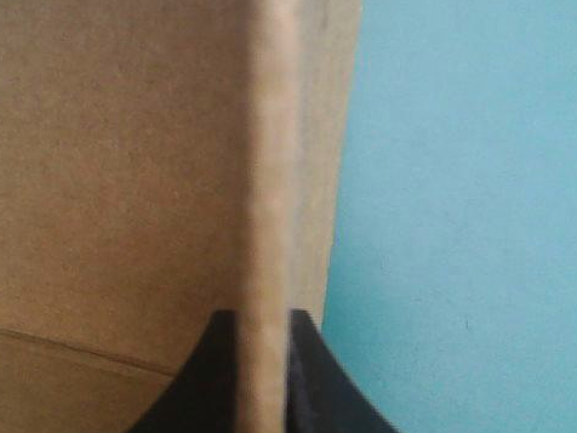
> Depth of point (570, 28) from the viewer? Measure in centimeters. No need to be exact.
30 centimeters from the camera.
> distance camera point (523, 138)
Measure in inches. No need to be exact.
It's roughly 12 inches from the lens.
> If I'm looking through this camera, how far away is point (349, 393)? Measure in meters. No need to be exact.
Approximately 0.09 meters.
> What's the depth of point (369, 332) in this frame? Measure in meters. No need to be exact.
Estimated at 0.29 meters.
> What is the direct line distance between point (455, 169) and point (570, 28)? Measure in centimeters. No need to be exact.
About 9 centimeters apart.
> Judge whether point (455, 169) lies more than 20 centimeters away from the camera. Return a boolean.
True
